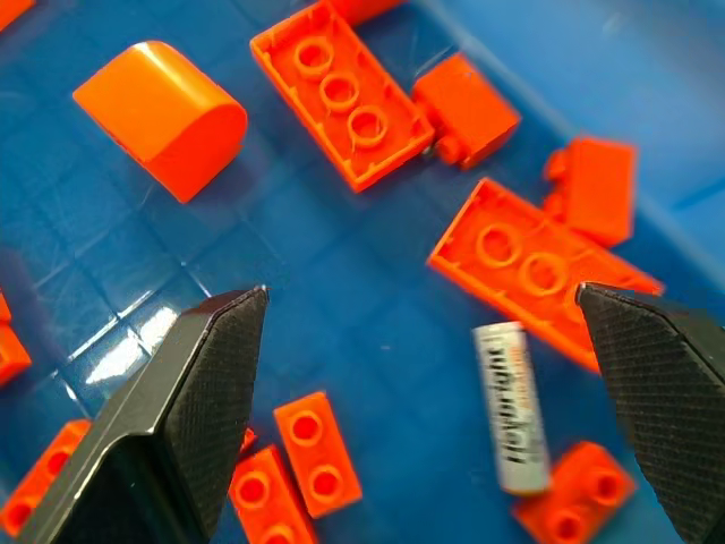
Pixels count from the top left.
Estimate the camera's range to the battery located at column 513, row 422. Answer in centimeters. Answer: Roughly 12.1cm
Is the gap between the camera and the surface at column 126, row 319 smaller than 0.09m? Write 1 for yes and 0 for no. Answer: 0
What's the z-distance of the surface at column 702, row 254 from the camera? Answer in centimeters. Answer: Roughly 13.9cm
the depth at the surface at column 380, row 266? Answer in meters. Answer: Roughly 0.143m
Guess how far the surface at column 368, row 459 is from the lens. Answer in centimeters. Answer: Roughly 13.0cm
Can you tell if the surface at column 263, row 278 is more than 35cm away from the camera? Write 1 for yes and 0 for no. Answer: 0
